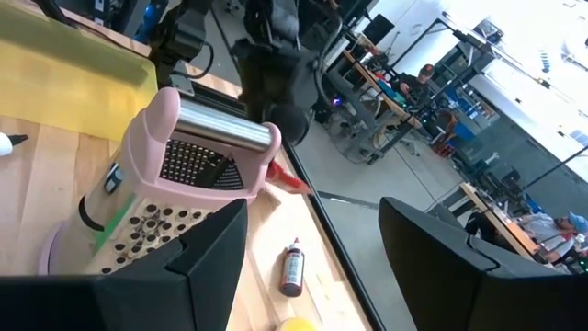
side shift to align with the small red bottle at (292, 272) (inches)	left 0.5
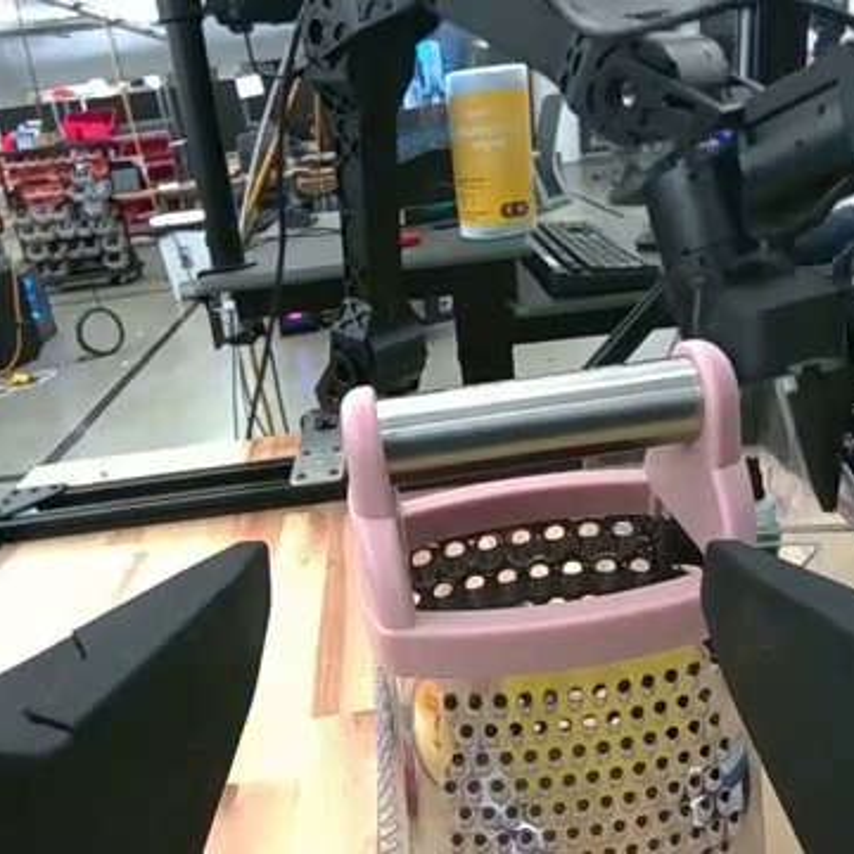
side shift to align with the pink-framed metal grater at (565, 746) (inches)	right 1.2
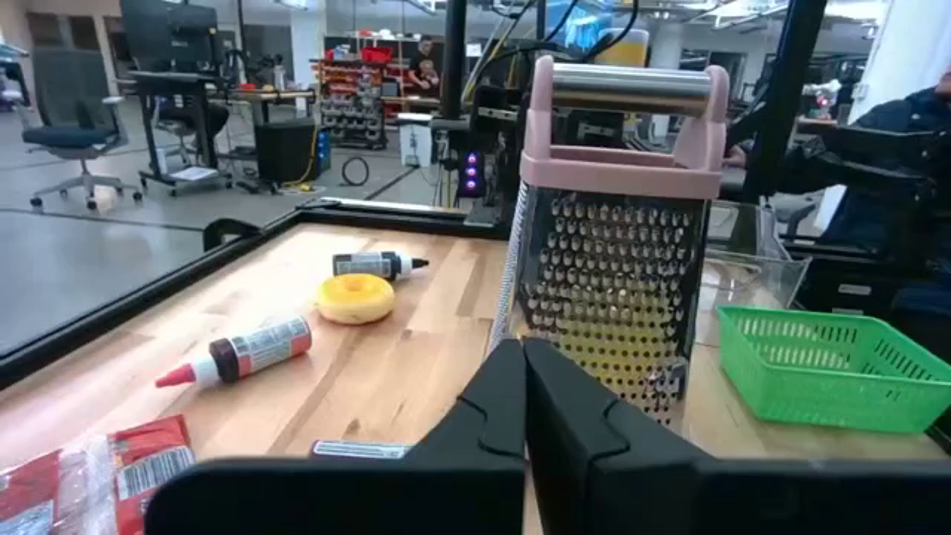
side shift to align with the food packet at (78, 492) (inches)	left 9.3
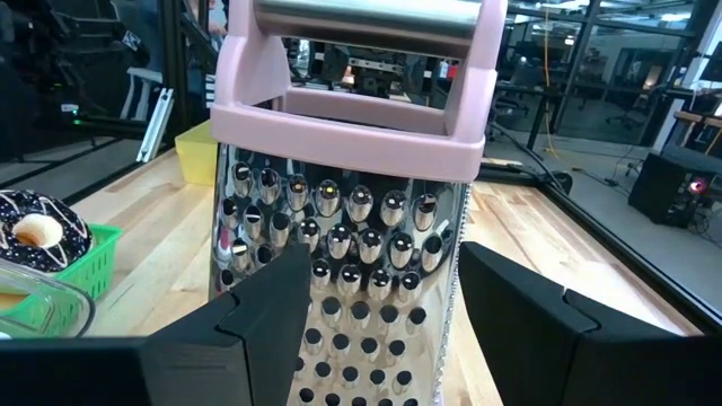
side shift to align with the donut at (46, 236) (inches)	left 9.6
